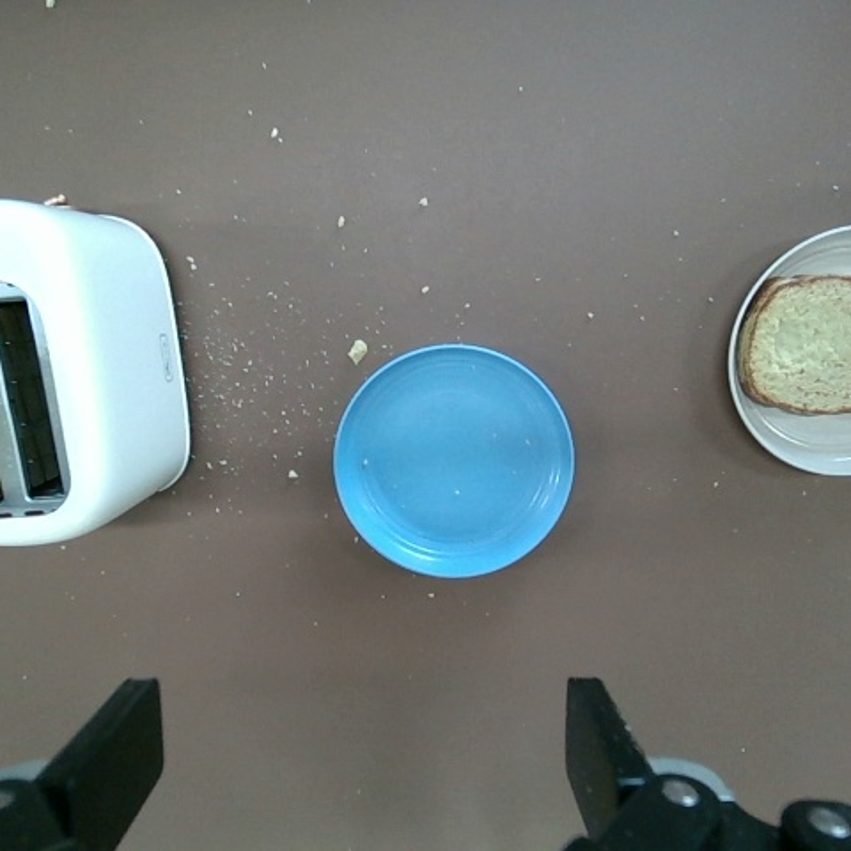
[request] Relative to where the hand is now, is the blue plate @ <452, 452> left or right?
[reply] The answer is right.
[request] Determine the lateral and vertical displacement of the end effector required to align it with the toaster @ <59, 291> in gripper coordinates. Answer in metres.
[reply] Move 0.206 m to the left and 0.126 m up.
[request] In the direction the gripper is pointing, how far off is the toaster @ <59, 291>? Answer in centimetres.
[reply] 26.8 cm or so.
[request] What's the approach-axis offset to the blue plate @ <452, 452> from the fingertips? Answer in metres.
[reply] 0.424 m more.
